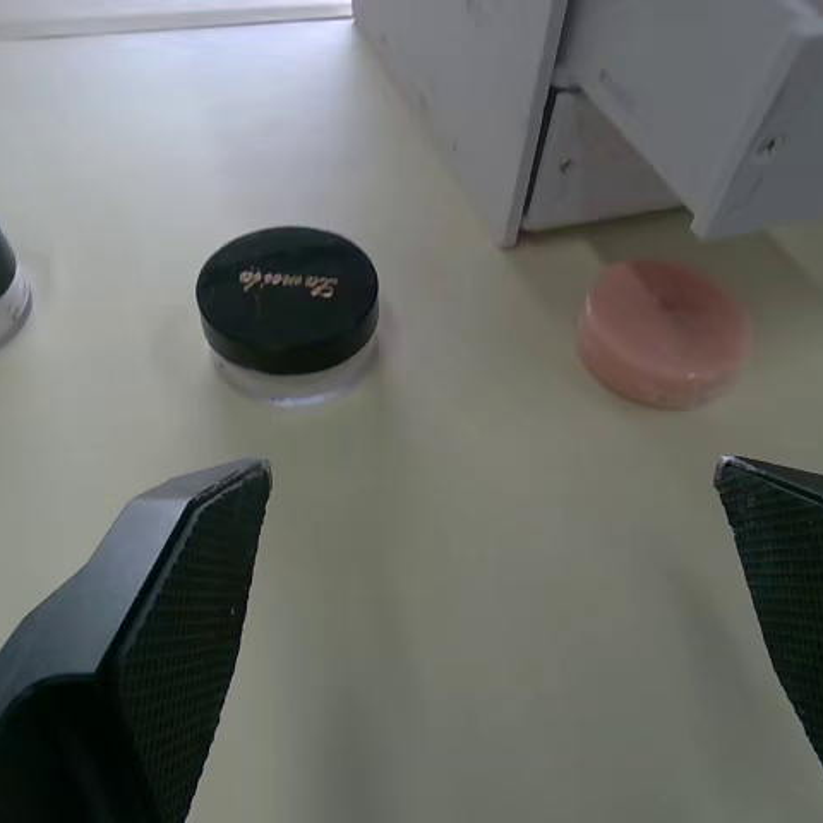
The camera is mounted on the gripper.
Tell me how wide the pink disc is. Approximately 50 millimeters.
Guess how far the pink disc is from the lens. Depth: 209 millimeters.
